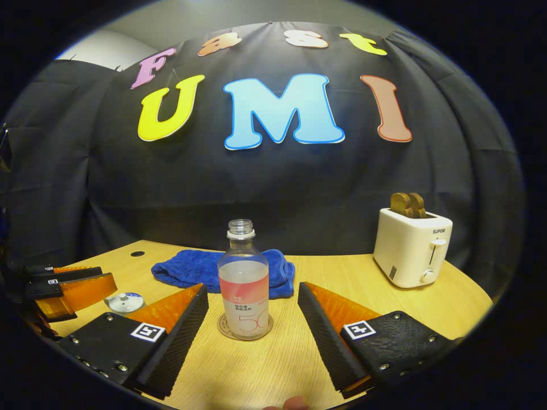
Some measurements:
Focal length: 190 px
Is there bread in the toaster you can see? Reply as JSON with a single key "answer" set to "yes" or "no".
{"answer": "yes"}
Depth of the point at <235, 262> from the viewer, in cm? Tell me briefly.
Maybe 17.4 centimetres.
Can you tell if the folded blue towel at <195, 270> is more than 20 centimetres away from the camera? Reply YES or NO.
YES
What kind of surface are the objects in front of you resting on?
They are resting on a light wood-coloured table.
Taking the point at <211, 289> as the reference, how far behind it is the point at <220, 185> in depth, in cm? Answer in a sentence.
My estimate is 22.6 centimetres.
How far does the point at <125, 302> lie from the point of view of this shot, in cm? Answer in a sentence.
Its depth is about 15.6 centimetres.
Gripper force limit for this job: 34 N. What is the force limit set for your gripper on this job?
The gripper force limit is 34 N.
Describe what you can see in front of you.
An open bottle with a pink label stands on a round coaster between two dark gripper fingers with orange parts. Behind it lies a blue towel, and a white toaster holding slices of bread is on the right. Large colourful letters hang on a black curtain at the back.
